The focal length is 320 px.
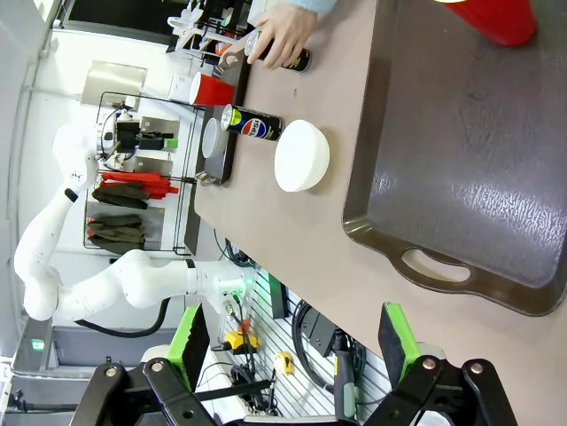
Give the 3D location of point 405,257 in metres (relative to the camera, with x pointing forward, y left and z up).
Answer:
(0.340, -0.130, -0.042)

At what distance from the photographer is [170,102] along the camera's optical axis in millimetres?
3793

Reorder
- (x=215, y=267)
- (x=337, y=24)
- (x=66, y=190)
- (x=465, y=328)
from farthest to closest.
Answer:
(x=215, y=267) > (x=66, y=190) > (x=337, y=24) > (x=465, y=328)

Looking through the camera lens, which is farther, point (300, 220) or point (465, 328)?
point (300, 220)

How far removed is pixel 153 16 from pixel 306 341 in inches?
172.99

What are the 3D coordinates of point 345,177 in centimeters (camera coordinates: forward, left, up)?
(45.5, -8.2, 6.2)

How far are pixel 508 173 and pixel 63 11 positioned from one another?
4.88m

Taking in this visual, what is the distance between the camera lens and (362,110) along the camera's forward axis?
1.280 feet

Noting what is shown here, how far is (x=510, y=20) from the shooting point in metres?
0.19

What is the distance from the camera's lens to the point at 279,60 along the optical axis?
518 millimetres

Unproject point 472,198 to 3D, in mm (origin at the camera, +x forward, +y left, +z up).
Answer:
(281, -182, 22)

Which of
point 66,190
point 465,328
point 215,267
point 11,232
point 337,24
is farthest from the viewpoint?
point 11,232

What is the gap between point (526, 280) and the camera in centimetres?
22.6

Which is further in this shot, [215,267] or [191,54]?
[191,54]

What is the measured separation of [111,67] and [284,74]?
395.2cm

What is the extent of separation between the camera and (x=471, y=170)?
283 millimetres

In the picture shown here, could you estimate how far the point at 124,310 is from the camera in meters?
4.38

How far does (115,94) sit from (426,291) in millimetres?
4343

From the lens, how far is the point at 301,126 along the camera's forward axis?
472 millimetres

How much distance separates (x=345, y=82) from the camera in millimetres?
464

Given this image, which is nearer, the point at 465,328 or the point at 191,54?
the point at 465,328

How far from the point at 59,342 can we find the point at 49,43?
169.84 inches

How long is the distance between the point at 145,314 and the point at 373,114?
503.3 cm
